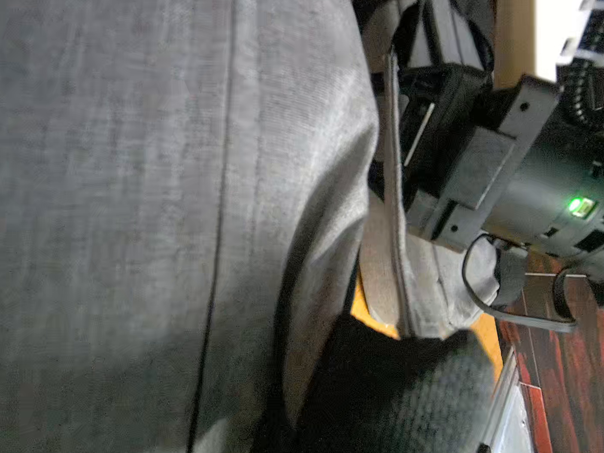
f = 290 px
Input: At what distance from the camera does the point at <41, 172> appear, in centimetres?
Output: 5.0
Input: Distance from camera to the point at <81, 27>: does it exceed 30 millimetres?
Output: Yep
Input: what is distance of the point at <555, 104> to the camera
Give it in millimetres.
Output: 118
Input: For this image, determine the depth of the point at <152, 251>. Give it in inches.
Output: 2.3
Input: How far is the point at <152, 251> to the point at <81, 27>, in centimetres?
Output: 4.3
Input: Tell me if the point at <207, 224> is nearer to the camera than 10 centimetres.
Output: Yep
